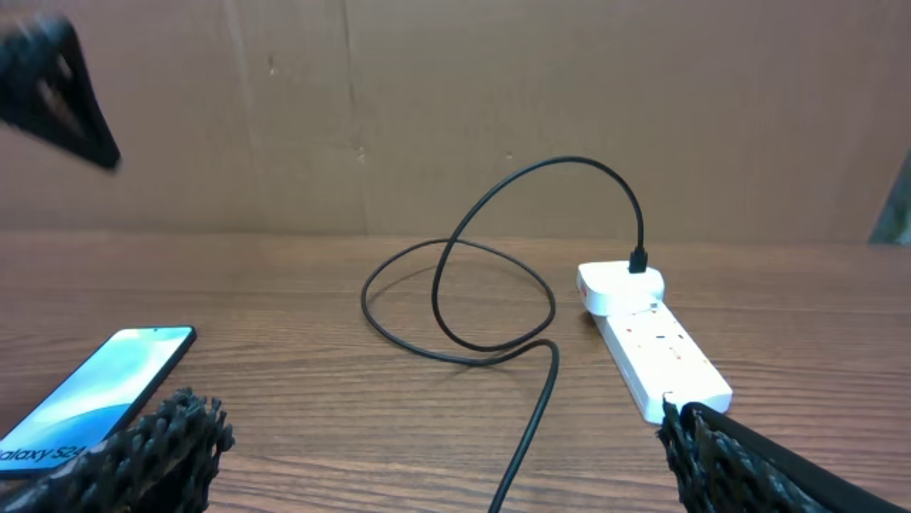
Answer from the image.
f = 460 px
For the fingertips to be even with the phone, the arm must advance 7.7 inches.
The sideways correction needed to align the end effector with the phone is 10.7 inches to the left.
